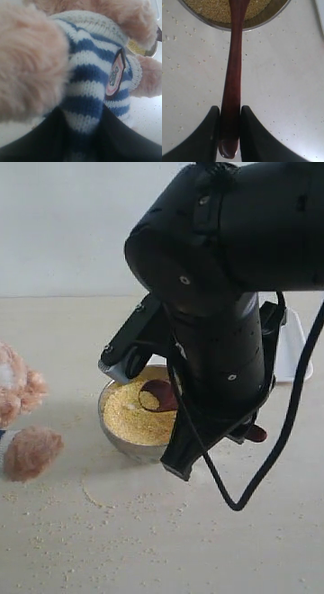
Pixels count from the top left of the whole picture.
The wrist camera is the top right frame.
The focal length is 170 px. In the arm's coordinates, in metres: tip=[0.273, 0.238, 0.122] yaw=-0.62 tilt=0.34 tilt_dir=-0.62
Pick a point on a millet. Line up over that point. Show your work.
Millet: pixel (215, 8)
Where the gripper would land: (230, 118)
Error right in the picture ≈ 0.010 m (as if seen from straight overhead; perspective puts the point's pixel left of the landing spot)
Error up in the picture ≈ 0.075 m
Picture right, in the arm's axes = (cos(yaw), sin(yaw)) = (cos(-0.62), sin(-0.62)) = (0.814, -0.581)
Picture up, in the arm's axes = (-sin(yaw), cos(yaw)) = (0.581, 0.814)
Move = error right × picture right + error up × picture up = 0.010 × (0.814, -0.581) + 0.075 × (0.581, 0.814) = (0.052, 0.055) m
Target = tip + move = (0.273, 0.238) + (0.052, 0.055) = (0.325, 0.293) m
Length of the move = √(0.052² + 0.055²) = 0.076 m
Lined up before the move (within 0.02 m)? 0.076 ≥ 0.02, so no
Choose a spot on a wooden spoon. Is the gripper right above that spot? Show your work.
Wooden spoon: pixel (233, 67)
Where the gripper would land: (230, 118)
Error right in the picture ≈ 0.002 m
Error up in the picture ≈ 0.037 m
Picture right, in the arm's axes = (cos(yaw), sin(yaw)) = (cos(-0.62), sin(-0.62)) = (0.814, -0.581)
Picture up, in the arm's axes = (-sin(yaw), cos(yaw)) = (0.581, 0.814)
Move = error right × picture right + error up × picture up = 0.002 × (0.814, -0.581) + 0.037 × (0.581, 0.814) = (0.023, 0.029) m
Target = tip + move = (0.273, 0.238) + (0.023, 0.029) = (0.296, 0.267) m
Length of the move = √(0.023² + 0.029²) = 0.037 m
Lined up (within 0.02 m)? 0.037 ≥ 0.02, so no
